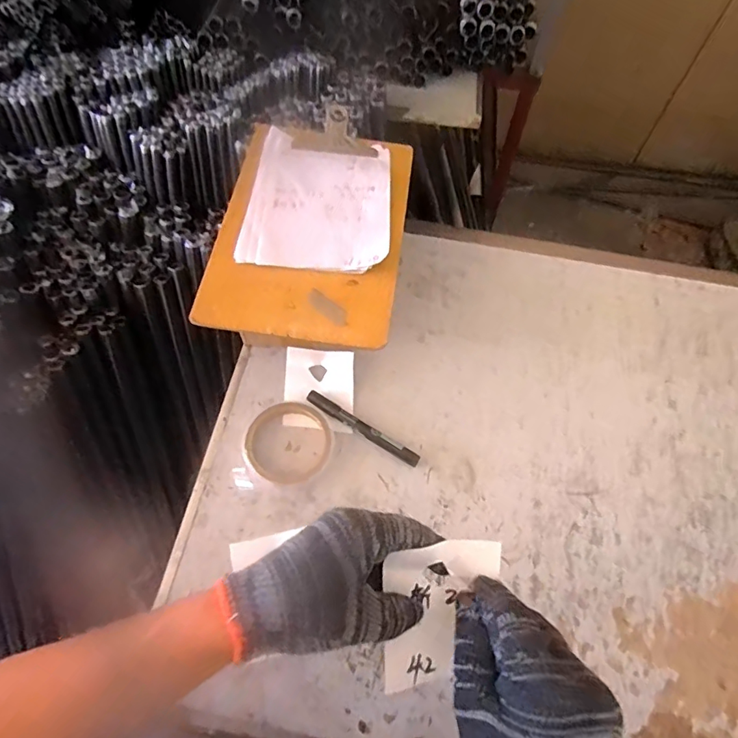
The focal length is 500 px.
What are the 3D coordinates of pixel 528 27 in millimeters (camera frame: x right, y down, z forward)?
(246, -526, 771)

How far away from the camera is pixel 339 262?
0.510 metres

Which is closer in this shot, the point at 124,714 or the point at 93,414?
the point at 124,714

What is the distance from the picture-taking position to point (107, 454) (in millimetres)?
746

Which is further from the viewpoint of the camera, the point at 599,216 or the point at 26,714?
the point at 599,216

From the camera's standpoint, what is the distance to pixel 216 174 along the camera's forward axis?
755mm

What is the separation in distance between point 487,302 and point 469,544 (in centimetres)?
37.8

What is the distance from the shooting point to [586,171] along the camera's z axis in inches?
69.08

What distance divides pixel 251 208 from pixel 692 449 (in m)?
0.556

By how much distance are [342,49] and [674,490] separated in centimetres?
80.0

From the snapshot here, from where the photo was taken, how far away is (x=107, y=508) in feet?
2.486

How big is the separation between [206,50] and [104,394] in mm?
541

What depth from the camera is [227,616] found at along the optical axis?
0.897ft

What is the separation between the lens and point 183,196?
2.539ft

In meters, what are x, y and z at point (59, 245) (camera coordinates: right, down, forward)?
(-0.455, -0.181, 0.736)

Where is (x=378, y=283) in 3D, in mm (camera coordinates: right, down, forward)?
(9, -86, 504)

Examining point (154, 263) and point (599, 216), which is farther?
point (599, 216)

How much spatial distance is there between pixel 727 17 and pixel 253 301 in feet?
5.805

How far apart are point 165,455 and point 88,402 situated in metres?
0.159

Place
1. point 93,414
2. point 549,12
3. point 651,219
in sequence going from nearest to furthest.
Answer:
point 93,414, point 549,12, point 651,219

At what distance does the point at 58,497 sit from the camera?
702mm

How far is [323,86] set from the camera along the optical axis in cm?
75.4

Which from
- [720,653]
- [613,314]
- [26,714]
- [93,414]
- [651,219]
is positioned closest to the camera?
[26,714]
